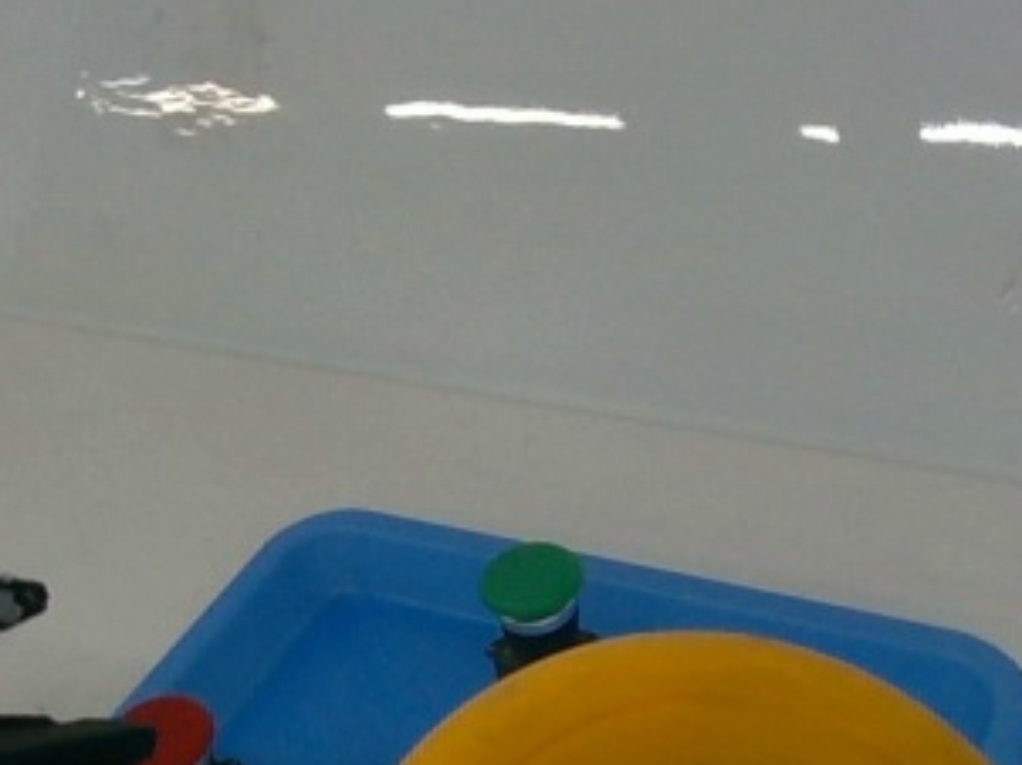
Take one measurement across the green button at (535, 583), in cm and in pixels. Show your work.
Real size ~ 3.6 cm
Endpoints: (482, 583), (580, 583)
Size in the image = 580 - 482 = 98 px
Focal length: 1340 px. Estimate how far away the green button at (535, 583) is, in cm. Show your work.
Depth = focal length * real size / size in the image = 1340 * 3.6 / 98 = 49.2 cm
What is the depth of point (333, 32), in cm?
72.0
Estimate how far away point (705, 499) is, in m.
0.625
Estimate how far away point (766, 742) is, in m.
0.069
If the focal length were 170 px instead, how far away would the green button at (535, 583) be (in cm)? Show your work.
Depth = focal length * real size / size in the image = 170 * 3.6 / 98 = 6.2 cm
